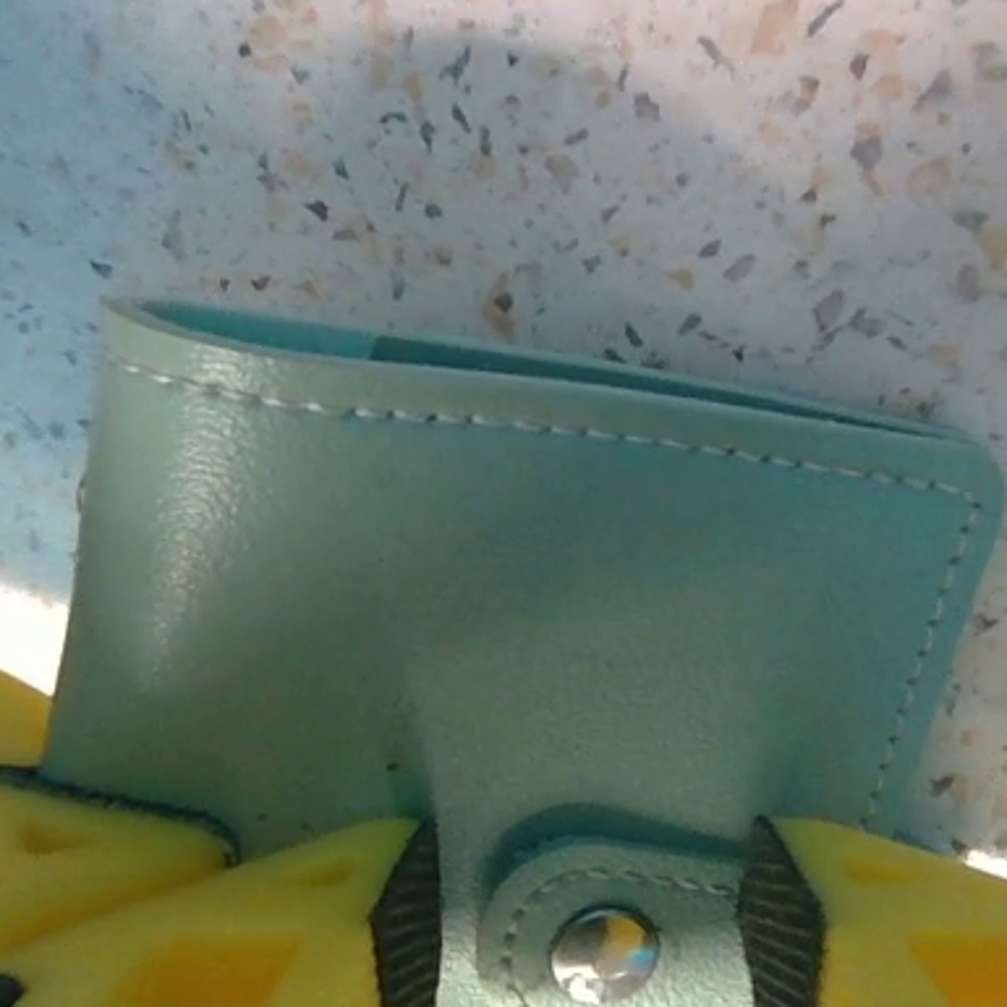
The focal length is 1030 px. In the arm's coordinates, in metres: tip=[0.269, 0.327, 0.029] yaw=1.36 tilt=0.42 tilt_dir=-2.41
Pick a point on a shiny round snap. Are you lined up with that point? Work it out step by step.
Shiny round snap: at (608, 948)
Where the gripper would land: (594, 869)
Offset right in the image ≈ 0.002 m
Offset up in the image ≈ -0.006 m
Image right, in the arm's axes = (cos(yaw), sin(yaw)) = (cos(1.36), sin(1.36)) = (0.209, 0.978)
Image up, in the arm's axes = (-sin(yaw), cos(yaw)) = (-0.978, 0.209)
Move = offset right × image right + offset up × image up = 0.002 × (0.209, 0.978) + (-0.006) × (-0.978, 0.209) = (0.006, 0.001) m
New position = tip + move = (0.269, 0.327) + (0.006, 0.001) = (0.275, 0.328) m
Length of the move = √(0.006² + 0.001²) = 0.006 m
Lined up (within 0.02 m)? 0.006 < 0.02, so yes
